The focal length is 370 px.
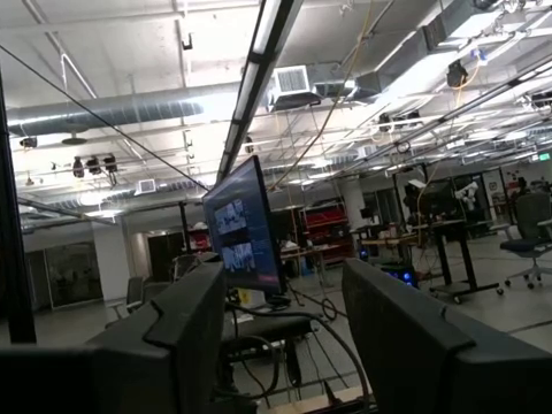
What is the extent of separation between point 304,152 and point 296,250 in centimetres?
141.3

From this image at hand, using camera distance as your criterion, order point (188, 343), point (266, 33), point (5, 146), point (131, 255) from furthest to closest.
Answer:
point (131, 255)
point (266, 33)
point (5, 146)
point (188, 343)

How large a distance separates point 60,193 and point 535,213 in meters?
6.30

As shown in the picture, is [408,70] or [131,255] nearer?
[408,70]

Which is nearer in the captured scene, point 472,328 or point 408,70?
point 472,328

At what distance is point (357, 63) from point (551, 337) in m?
3.03

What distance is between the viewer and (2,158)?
68.9 centimetres

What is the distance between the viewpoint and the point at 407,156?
5757 millimetres

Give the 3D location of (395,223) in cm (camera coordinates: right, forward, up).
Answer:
(173.1, 559.1, -24.6)

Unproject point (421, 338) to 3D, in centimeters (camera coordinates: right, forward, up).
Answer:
(2.6, 6.8, -2.3)

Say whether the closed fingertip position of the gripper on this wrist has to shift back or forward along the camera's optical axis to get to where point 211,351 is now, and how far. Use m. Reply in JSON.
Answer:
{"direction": "back", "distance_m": 0.022}

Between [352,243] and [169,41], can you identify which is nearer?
[169,41]

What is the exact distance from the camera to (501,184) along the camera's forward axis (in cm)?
573.1

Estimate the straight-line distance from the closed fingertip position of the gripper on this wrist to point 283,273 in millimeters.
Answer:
1043

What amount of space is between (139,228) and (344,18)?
148.35 inches

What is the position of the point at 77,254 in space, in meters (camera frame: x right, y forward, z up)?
(-2.780, 5.020, -0.669)

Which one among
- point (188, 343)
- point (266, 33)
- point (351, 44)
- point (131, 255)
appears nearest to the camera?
point (188, 343)

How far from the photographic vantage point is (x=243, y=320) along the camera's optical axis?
1.39 metres

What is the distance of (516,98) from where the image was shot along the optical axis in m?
5.40

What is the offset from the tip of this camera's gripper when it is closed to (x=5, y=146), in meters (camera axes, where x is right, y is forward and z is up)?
(-0.539, 0.589, 0.139)

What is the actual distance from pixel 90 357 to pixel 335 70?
4.13m

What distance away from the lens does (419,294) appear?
0.267 feet

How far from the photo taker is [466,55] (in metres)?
4.00

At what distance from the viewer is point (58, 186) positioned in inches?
191.92

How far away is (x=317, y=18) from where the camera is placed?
3176mm

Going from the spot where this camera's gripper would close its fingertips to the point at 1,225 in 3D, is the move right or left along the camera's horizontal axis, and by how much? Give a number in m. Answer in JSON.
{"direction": "left", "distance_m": 0.525}

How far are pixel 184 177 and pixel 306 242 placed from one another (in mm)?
2016
